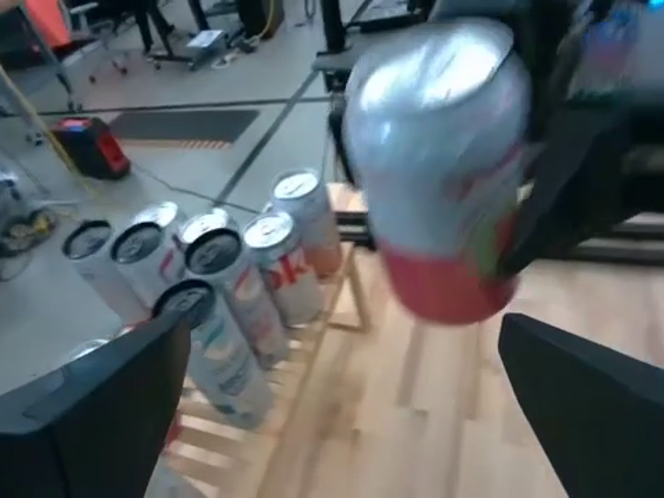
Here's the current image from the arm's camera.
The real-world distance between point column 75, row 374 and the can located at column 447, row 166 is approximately 0.4ft.
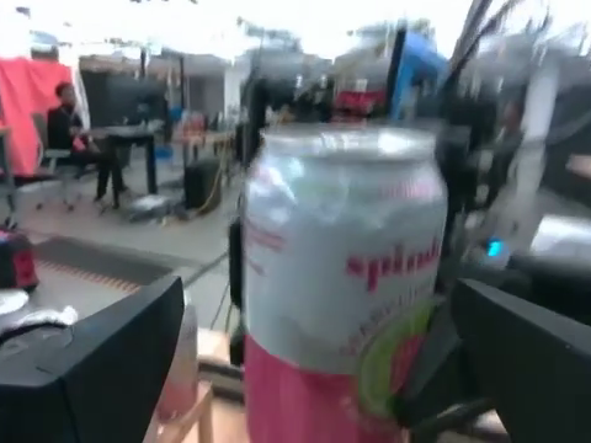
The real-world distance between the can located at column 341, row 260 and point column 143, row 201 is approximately 15.1ft.
